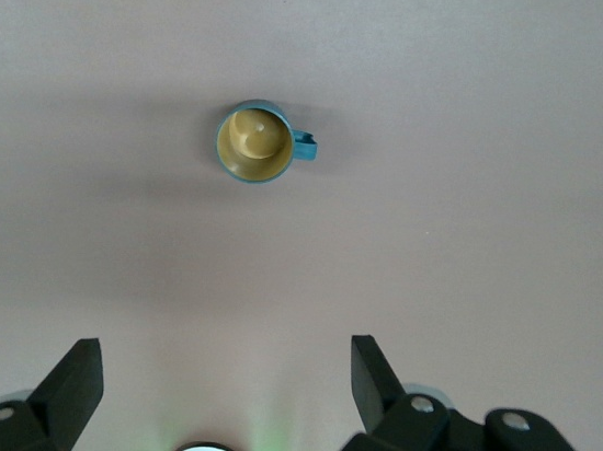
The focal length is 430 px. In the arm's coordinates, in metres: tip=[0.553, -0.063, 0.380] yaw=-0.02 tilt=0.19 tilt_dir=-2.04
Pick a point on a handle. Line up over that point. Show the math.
Handle: pixel (304, 145)
Where the gripper would land: (268, 152)
Gap right in the image ≈ 0.041 m
Gap up in the image ≈ 0.023 m
Image right, in the arm's axes = (cos(yaw), sin(yaw)) = (cos(-0.02), sin(-0.02)) = (1.000, -0.020)
Image up, in the arm's axes = (-sin(yaw), cos(yaw)) = (0.020, 1.000)
Move = gap right · image right + gap up · image up = 0.041 · (1.000, -0.020) + 0.023 · (0.020, 1.000) = (0.041, 0.022) m
Target = tip + move = (0.553, -0.063) + (0.041, 0.022) = (0.594, -0.041) m
Length of the move = √(0.041² + 0.022²) = 0.047 m
Already lined up (within 0.02 m)? 0.047 ≥ 0.02, so no
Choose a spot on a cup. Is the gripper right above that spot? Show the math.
Cup: pixel (258, 145)
Where the gripper would land: (268, 152)
Gap right in the image ≈ -0.012 m
Gap up in the image ≈ 0.010 m
Image right, in the arm's axes = (cos(yaw), sin(yaw)) = (cos(-0.02), sin(-0.02)) = (1.000, -0.020)
Image up, in the arm's axes = (-sin(yaw), cos(yaw)) = (0.020, 1.000)
Move = gap right · image right + gap up · image up = -0.012 · (1.000, -0.020) + 0.010 · (0.020, 1.000) = (-0.012, 0.010) m
Target = tip + move = (0.553, -0.063) + (-0.012, 0.010) = (0.541, -0.053) m
Length of the move = √((-0.012)² + 0.010²) = 0.016 m
Lined up (within 0.02 m)? 0.016 < 0.02, so yes
